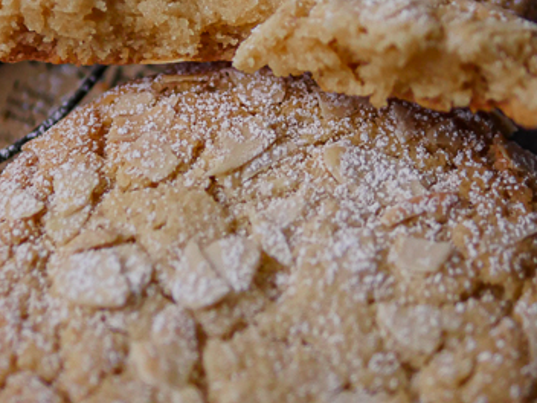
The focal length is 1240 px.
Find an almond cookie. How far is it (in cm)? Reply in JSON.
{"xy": [279, 333], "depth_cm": 17.4}
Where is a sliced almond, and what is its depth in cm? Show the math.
Pixel: (101, 277)
Opposite edges: (51, 284), (151, 269)
Span in the image = √((151 − 51)² + (284 − 269)²) = 101 px
True span ≈ 1.5 cm
Depth = focal length × true span / span in the image = 1240 × 1.5 / 101 = 18.4 cm
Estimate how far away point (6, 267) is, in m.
0.182
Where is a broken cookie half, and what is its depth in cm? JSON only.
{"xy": [273, 26], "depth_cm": 17.5}
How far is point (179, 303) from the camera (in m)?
0.175
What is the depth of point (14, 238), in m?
0.184
